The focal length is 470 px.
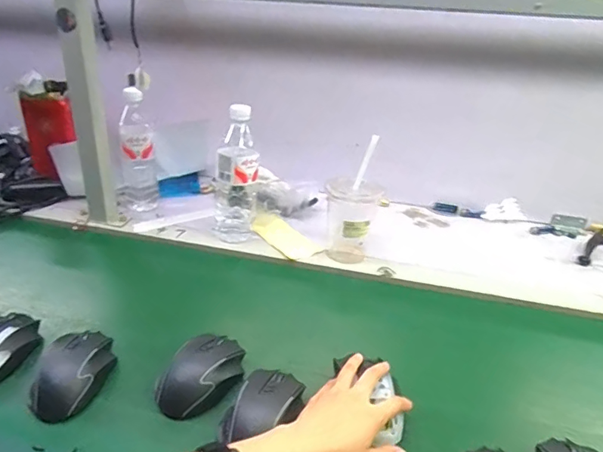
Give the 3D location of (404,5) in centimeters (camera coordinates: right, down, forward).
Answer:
(18.1, -39.3, 86.1)

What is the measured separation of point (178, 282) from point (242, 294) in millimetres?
109

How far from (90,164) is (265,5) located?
41.1cm

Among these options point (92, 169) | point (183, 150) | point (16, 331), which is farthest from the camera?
point (183, 150)

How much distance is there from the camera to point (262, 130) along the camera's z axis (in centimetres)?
102.8

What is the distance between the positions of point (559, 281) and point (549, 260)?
2.40 inches

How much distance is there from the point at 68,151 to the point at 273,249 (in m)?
0.407

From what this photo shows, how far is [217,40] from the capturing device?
83.1 cm

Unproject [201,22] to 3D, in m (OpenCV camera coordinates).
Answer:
(-0.166, -0.336, 0.774)

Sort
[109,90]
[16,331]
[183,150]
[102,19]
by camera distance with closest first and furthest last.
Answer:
[16,331]
[102,19]
[109,90]
[183,150]

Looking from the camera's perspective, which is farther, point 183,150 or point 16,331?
point 183,150

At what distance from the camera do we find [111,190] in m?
0.852

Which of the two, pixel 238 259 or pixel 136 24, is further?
pixel 238 259

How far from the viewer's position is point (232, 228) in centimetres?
81.2

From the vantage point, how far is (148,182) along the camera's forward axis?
87.6cm

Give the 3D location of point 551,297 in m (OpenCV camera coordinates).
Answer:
(0.379, 0.109, 0.756)

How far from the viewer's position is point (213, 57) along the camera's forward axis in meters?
0.859

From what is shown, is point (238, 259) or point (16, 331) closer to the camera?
point (16, 331)

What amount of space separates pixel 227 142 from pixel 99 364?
38.9cm

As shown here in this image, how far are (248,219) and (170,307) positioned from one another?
19.6 centimetres

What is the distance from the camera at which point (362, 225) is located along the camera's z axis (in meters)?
0.745

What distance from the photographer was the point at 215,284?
76.5cm

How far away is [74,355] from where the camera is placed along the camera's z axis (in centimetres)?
50.8
